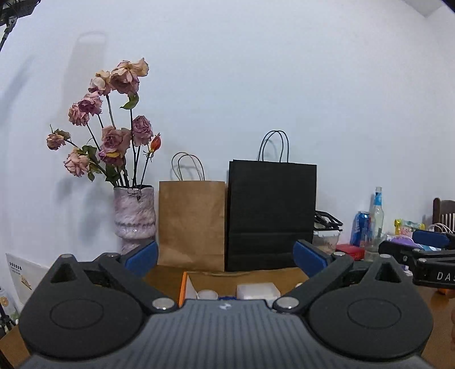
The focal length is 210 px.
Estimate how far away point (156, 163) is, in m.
0.66
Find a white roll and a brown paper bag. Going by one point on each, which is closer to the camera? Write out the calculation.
White roll: at (208, 294), depth ~ 42.0 cm
Brown paper bag: at (191, 224), depth ~ 61.6 cm
Compare the depths: 42.0 < 61.6
Answer: white roll
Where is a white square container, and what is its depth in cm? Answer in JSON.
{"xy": [257, 291], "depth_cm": 41.4}
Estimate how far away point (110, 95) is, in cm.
63.4
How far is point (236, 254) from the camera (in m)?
0.58
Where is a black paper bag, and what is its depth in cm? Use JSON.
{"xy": [272, 216], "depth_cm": 58.4}
